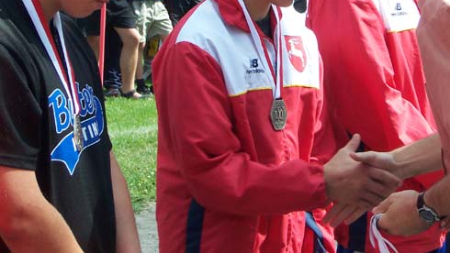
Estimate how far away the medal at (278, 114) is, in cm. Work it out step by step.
Edges: (278, 98), (278, 131)
Actual size ≈ 6.7 cm
Apparent size = 131 - 98 = 33 px
Focal length ≈ 1650 px
Distance = focal length · actual size / apparent size = 1650 · 6.7 / 33 = 335.0 cm
